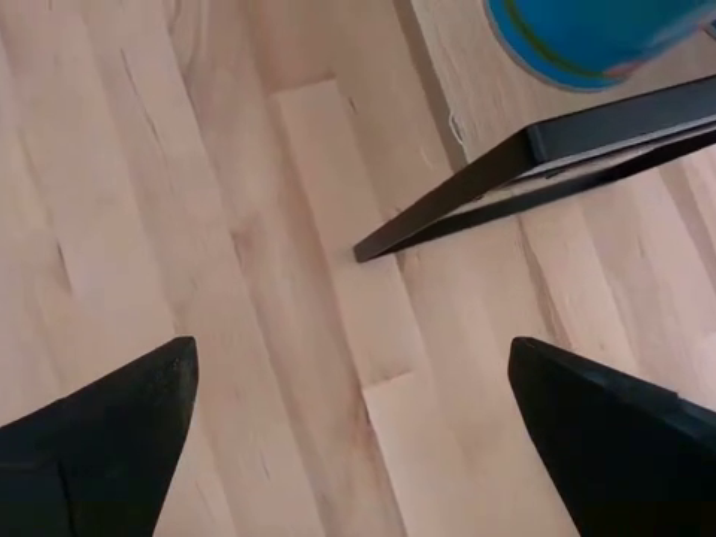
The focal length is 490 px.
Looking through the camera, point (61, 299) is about 25 cm away.
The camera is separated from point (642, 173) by 36 cm.
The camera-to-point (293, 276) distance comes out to 29 cm.
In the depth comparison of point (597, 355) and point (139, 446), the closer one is point (139, 446).
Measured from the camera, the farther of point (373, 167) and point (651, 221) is point (651, 221).
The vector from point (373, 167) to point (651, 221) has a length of 20 cm.
